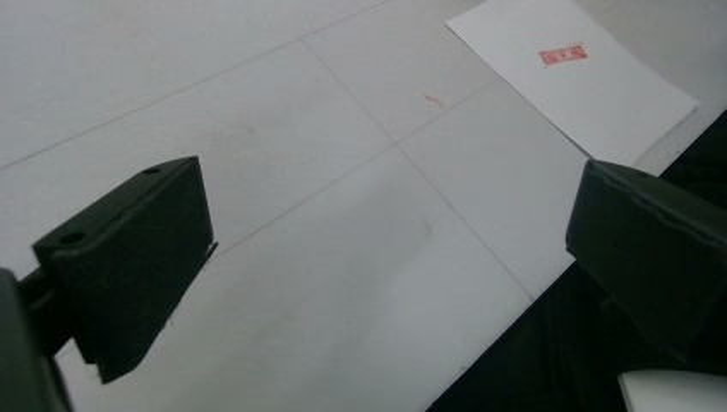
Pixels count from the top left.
Could you estimate how far the surface at x=126, y=59 is from the camera?
[A] 20 centimeters
[B] 32 centimeters
[A]
Which one is deeper in the image, the surface at x=295, y=208 or the surface at x=640, y=155?
[A] the surface at x=295, y=208
[B] the surface at x=640, y=155
[B]
Which is farther away in this picture, the surface at x=191, y=359 or the surface at x=259, y=26?
[A] the surface at x=259, y=26
[B] the surface at x=191, y=359
[A]
For this image, is the surface at x=498, y=158 less than 50 centimeters away from the camera?
[A] Yes
[B] No
[A]
Guess how far the surface at x=333, y=126 is from the lens.
[A] 21 centimeters
[B] 29 centimeters
[A]
